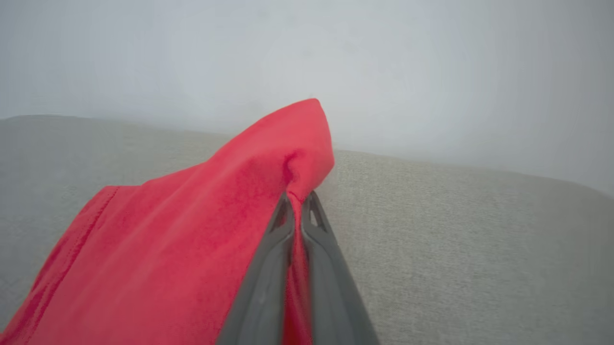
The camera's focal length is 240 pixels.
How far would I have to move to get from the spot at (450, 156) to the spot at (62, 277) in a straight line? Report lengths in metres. 0.553
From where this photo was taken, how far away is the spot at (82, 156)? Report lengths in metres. 0.297
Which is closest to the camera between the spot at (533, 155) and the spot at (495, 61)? spot at (495, 61)
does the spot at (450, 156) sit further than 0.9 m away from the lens No
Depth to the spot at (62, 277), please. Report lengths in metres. 0.178
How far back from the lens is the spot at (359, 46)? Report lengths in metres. 0.357
